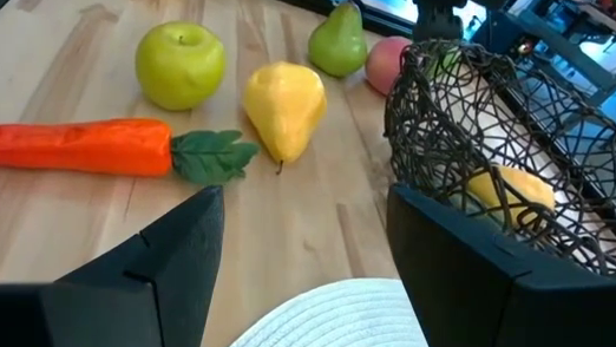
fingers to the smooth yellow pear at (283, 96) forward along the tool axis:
23.2 centimetres.
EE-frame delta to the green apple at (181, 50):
Left 9.0 centimetres, up 1.8 centimetres, forward 21.9 centimetres.
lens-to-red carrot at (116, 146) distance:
25.4 centimetres.
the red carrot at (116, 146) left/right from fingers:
Left 12.0 centimetres.
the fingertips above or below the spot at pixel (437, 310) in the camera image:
Above.
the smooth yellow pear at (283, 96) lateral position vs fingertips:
Left 0.7 centimetres.
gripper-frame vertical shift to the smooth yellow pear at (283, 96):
Down 2.2 centimetres.
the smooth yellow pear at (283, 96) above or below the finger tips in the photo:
Above.
